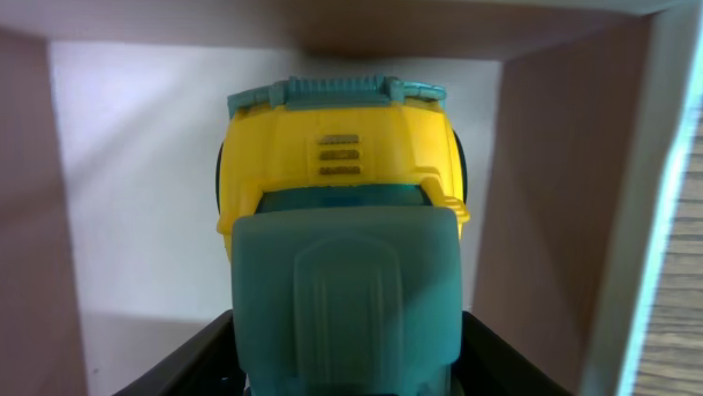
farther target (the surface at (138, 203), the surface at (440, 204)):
the surface at (138, 203)
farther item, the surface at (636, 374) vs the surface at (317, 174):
the surface at (636, 374)
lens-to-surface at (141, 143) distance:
158 mm
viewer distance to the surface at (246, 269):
61 mm
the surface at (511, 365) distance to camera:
66 mm
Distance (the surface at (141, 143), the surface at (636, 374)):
265 mm
